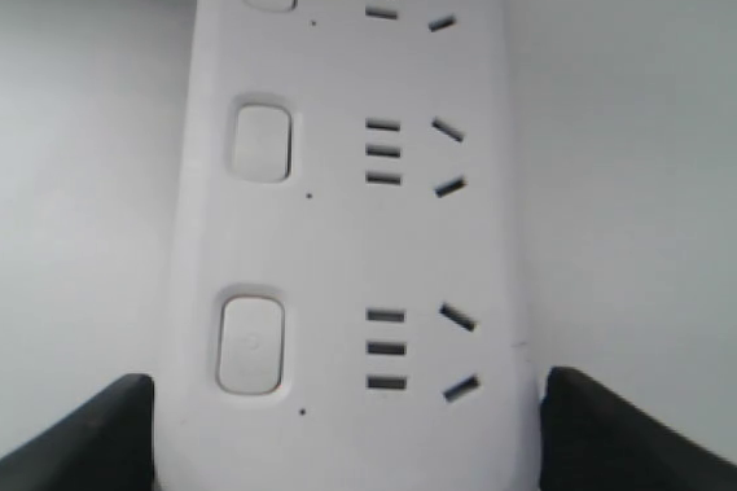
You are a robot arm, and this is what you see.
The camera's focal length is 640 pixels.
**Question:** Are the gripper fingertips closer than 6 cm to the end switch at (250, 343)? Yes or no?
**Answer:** Yes.

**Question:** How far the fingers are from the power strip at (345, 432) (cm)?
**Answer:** 0.8

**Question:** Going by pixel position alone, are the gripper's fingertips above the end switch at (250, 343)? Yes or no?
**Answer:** No.

